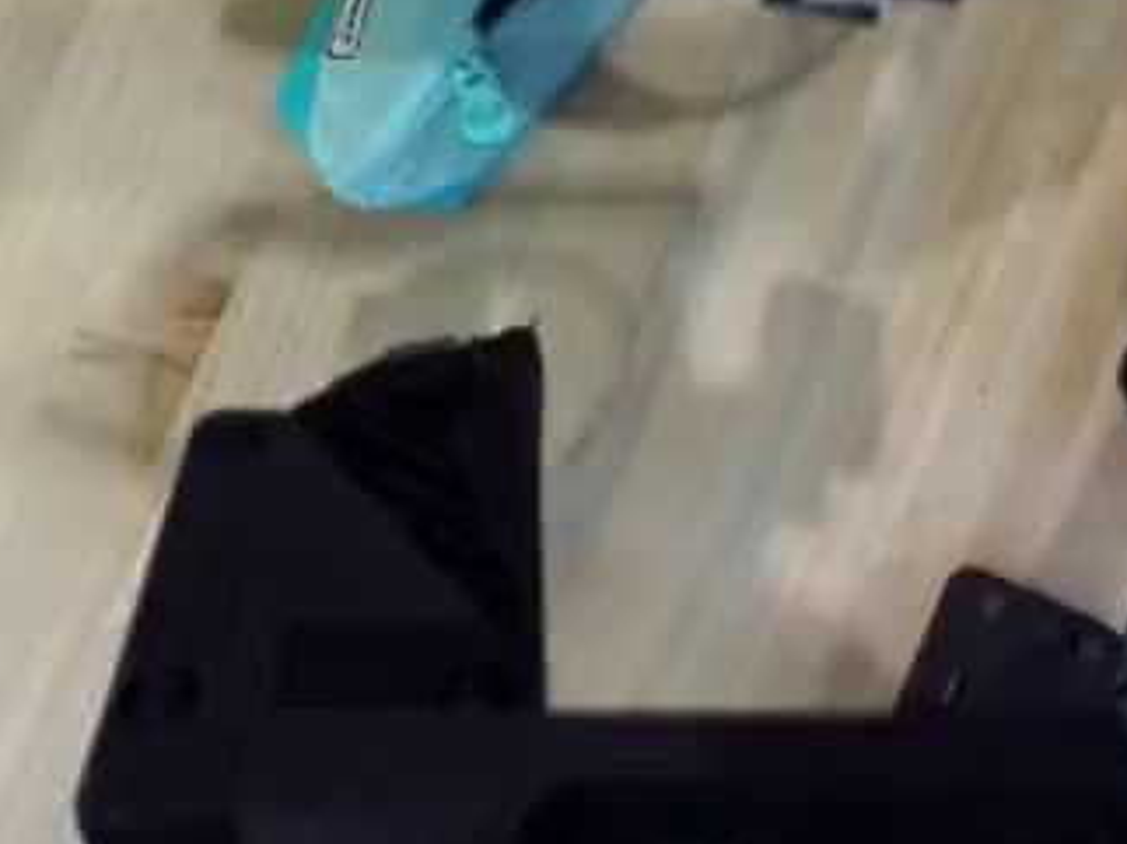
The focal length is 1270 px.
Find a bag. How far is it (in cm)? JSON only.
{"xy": [432, 50], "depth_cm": 39.2}
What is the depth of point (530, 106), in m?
0.43
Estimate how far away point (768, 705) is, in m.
0.48
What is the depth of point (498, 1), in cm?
39.1
